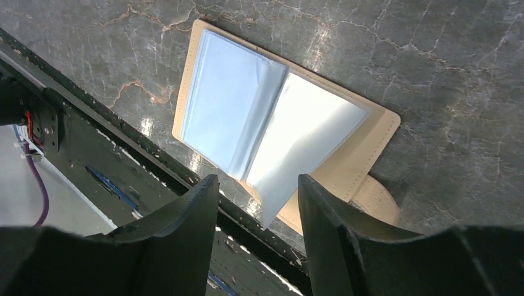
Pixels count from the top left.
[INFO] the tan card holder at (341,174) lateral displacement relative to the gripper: right 53 mm
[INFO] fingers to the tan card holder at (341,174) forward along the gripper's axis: 15 mm
